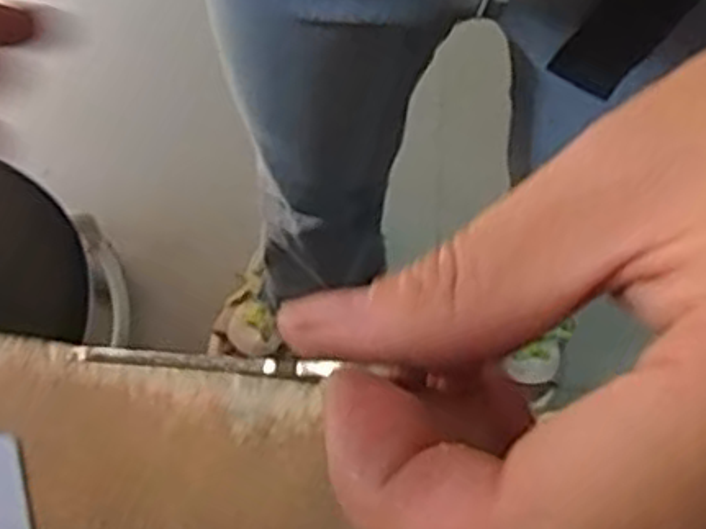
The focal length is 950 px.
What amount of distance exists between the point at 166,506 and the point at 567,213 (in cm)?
14.2

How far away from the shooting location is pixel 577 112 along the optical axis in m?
0.56

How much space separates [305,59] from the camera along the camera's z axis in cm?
53.4

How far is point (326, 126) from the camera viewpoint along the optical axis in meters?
0.61

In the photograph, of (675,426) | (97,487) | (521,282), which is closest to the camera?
(675,426)

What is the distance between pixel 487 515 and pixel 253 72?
0.49 metres

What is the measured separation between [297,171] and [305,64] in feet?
0.44

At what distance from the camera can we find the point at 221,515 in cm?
22.9

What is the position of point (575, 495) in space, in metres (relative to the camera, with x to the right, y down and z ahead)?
(0.021, 0.021, 0.092)

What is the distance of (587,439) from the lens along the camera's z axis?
0.311ft

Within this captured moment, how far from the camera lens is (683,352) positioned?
0.10 meters

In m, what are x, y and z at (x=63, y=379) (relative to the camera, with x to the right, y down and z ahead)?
(-0.072, 0.028, 0.233)

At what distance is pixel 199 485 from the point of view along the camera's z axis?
0.23m

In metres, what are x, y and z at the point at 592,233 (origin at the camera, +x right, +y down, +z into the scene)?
(0.029, -0.004, 0.121)

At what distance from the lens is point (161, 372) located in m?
0.24

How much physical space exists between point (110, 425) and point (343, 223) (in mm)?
582

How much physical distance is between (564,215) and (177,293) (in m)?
1.01

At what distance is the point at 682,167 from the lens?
0.12m

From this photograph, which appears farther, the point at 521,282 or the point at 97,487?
the point at 97,487

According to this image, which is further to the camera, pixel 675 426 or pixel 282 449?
pixel 282 449

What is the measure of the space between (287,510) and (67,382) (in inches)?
2.45

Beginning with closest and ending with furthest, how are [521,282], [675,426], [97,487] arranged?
[675,426]
[521,282]
[97,487]
